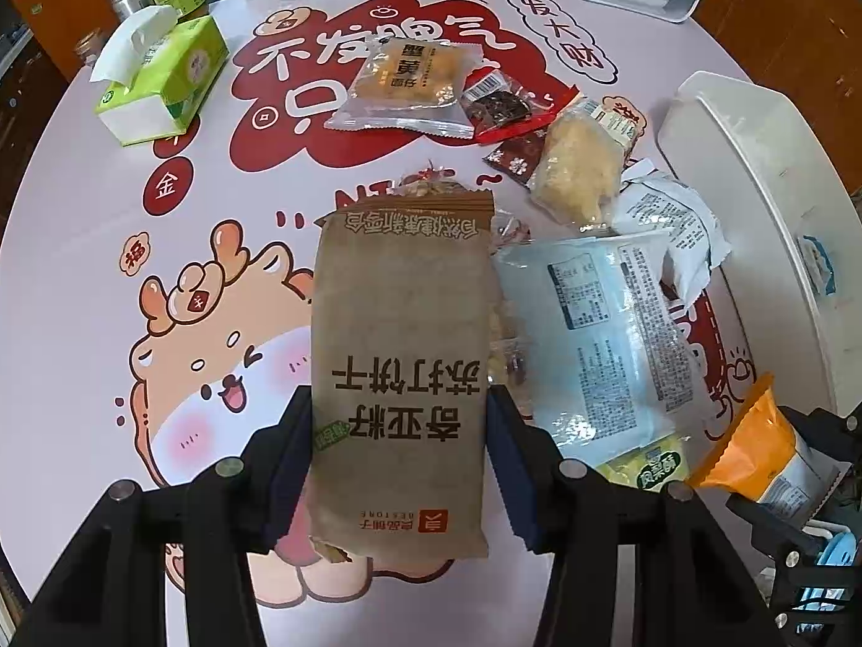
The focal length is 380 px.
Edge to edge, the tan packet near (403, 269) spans 5.3 centimeters.
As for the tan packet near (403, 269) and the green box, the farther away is the green box.
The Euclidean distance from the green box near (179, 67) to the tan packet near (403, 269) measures 31.8 centimeters.
